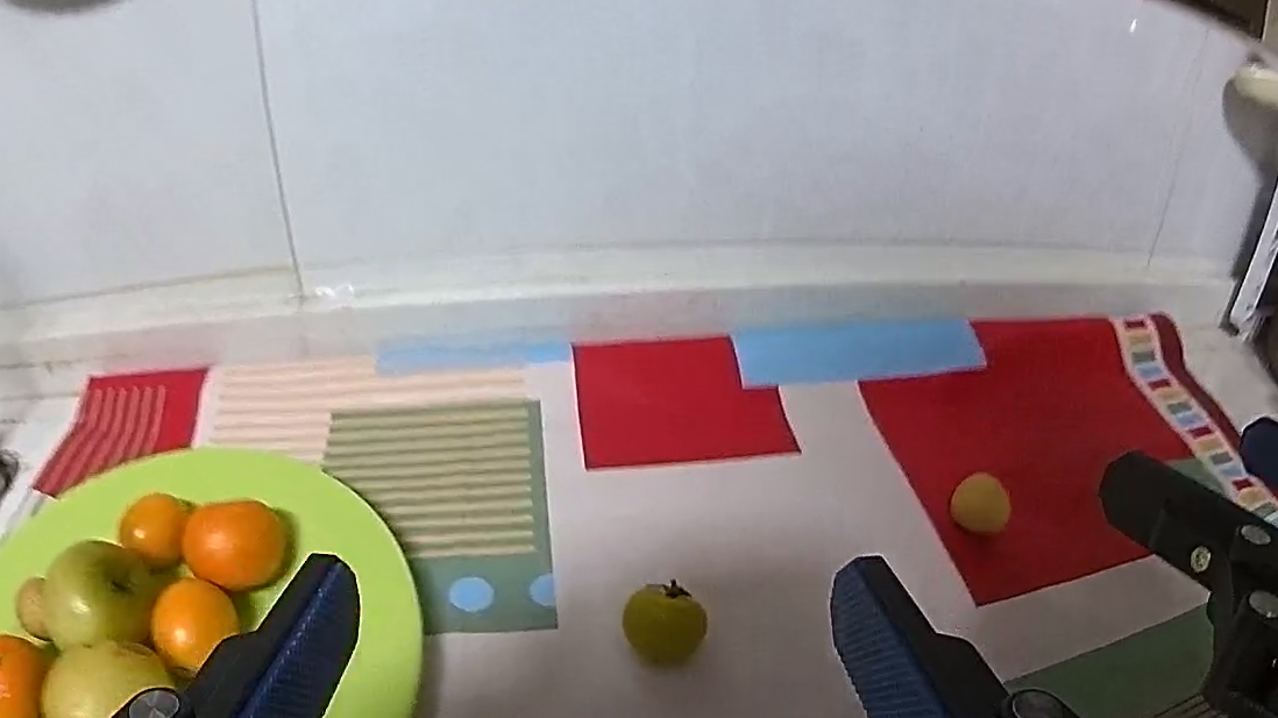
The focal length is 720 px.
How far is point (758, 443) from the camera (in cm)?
34.5
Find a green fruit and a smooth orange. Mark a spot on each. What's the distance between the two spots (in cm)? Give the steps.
Green fruit: pixel (664, 626), depth ≈ 23.7 cm
Smooth orange: pixel (238, 547), depth ≈ 24.2 cm
Offset in the image plane ≈ 16.1 cm
Depth offset = 24.2 − 23.7 = 0.5 cm
Total distance = √(offset in the image plane² + depth offset²) = √(16.1² + 0.5²) = 16.1 cm
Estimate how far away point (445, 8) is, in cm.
30.0
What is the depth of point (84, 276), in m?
0.350
